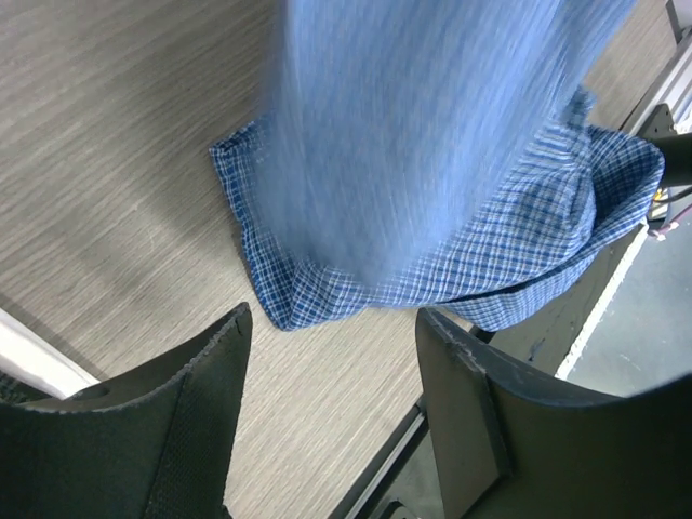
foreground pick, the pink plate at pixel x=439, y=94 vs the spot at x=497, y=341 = No pink plate in view.
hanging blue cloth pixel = x=422, y=141
